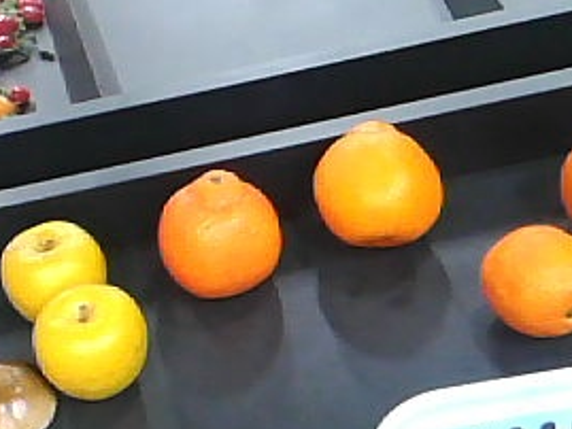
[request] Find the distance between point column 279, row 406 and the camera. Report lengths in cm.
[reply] 72.0 centimeters
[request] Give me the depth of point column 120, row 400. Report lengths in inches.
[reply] 28.7 inches
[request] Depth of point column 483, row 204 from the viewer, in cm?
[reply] 87.3 centimeters
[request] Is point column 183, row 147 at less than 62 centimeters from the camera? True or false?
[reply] false
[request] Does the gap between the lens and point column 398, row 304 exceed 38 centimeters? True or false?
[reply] true
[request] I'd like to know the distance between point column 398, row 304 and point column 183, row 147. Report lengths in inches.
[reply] 10.3 inches
